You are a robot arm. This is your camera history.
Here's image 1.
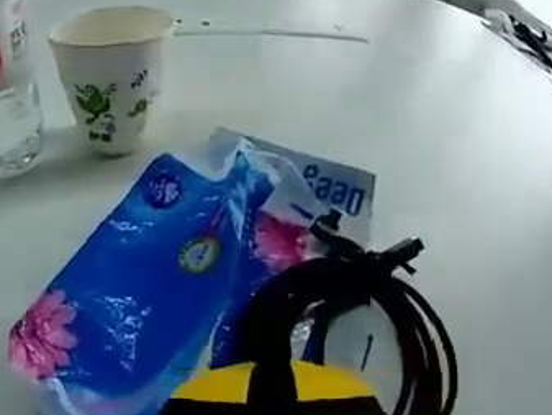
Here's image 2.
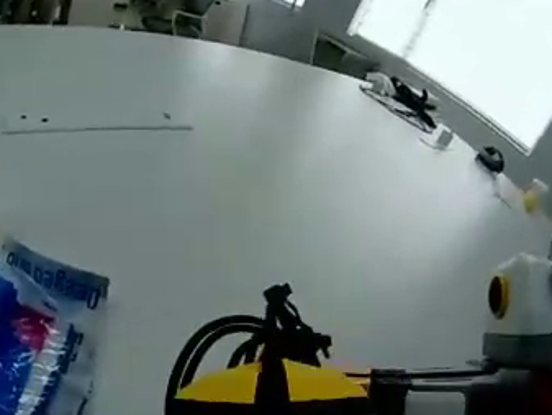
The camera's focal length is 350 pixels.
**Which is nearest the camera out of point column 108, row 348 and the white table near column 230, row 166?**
point column 108, row 348

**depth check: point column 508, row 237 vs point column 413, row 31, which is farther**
point column 413, row 31

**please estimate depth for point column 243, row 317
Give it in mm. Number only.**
282

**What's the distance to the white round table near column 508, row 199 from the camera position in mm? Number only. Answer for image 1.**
268

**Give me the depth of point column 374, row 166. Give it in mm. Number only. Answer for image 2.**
694

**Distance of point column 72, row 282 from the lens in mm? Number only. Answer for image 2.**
215

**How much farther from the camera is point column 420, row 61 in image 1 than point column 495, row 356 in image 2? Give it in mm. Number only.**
281

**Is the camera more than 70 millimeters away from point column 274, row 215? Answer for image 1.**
yes

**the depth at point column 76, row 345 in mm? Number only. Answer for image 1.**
103

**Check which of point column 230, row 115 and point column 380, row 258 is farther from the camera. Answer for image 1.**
point column 230, row 115

